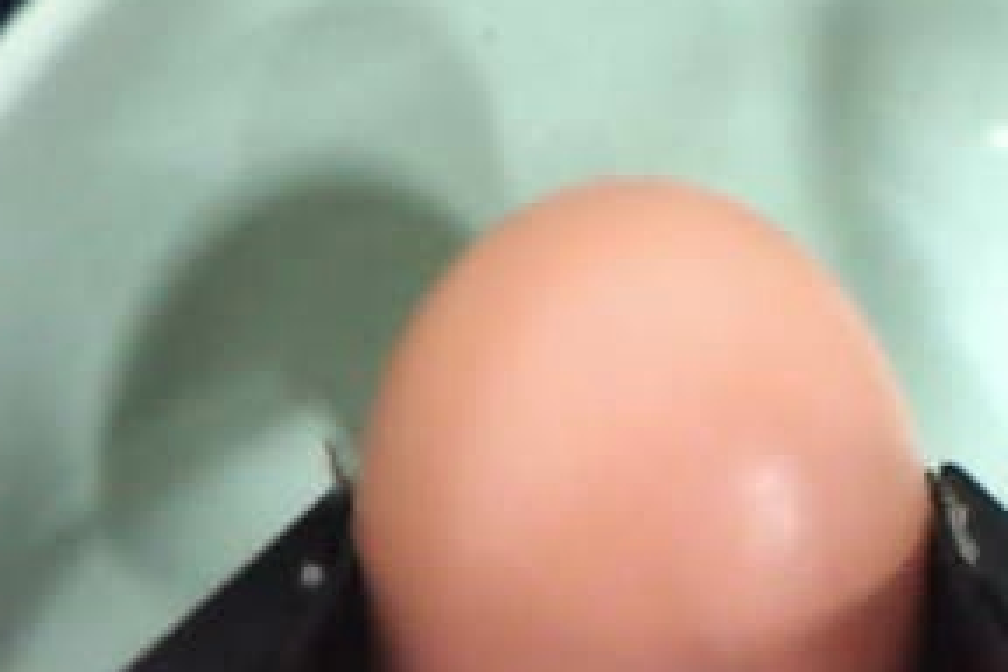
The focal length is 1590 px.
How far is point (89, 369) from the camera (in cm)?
12.3
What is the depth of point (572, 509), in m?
0.098
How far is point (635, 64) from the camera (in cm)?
14.7
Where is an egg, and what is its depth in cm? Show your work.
Location: (642, 505)
Opposite edges: (365, 568), (925, 568)
Size in pixels = 925 - 365 = 560 px
True size ≈ 3.7 cm
Distance = focal length × true size / size in pixels = 1590 × 3.7 / 560 = 10.5 cm
